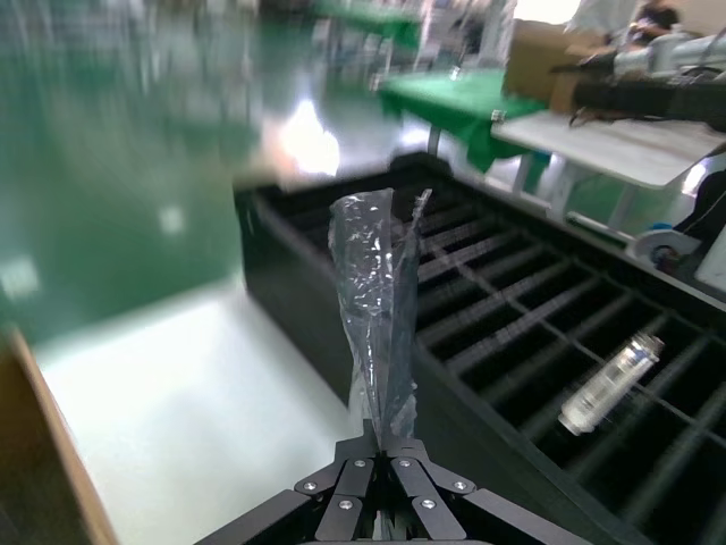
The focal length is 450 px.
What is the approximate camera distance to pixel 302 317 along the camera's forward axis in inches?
20.11

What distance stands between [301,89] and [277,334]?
14.346 ft

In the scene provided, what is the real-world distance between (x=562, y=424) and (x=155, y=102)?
4117 mm

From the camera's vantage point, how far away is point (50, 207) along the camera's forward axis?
2228 millimetres

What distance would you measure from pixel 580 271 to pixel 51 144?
3.32m

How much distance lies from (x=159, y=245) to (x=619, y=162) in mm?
1873

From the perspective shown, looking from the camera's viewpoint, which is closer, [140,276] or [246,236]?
[246,236]

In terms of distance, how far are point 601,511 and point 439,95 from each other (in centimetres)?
169.7

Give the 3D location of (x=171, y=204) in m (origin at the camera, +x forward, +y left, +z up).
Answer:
(2.367, 1.003, 0.349)

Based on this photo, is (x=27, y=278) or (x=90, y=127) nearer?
(x=27, y=278)

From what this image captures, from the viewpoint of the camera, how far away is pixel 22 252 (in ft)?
6.24

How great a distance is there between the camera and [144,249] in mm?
2016

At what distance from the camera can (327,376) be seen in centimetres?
50.8

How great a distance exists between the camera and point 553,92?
1.80 meters

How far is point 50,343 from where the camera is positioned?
1507 millimetres

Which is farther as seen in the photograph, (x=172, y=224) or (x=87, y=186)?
(x=87, y=186)

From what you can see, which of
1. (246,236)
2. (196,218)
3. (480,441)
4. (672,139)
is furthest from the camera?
(196,218)

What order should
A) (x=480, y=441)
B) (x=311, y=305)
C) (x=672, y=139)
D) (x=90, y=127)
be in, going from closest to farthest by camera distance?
(x=480, y=441)
(x=311, y=305)
(x=672, y=139)
(x=90, y=127)

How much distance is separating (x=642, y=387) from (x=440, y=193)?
0.38 m

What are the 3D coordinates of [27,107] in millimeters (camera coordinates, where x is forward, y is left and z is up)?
(3296, 2488, 1220)

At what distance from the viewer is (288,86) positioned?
14.756ft

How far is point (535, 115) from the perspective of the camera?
1761 millimetres

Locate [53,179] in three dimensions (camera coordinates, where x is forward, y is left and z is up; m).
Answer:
(2.466, 1.713, 0.506)
